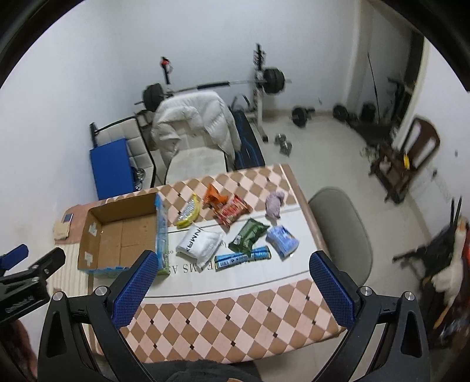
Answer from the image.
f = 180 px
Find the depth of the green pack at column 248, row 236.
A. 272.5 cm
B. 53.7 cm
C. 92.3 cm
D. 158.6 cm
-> B
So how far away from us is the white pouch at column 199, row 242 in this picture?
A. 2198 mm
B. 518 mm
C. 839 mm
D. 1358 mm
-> B
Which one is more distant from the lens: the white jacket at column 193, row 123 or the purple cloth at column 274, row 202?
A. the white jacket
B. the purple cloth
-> A
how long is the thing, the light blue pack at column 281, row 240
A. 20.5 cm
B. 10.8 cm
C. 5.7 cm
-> B
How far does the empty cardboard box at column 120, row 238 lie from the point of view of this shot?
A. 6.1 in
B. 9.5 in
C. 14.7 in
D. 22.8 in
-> D
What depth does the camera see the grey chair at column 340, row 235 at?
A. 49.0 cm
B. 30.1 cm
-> A
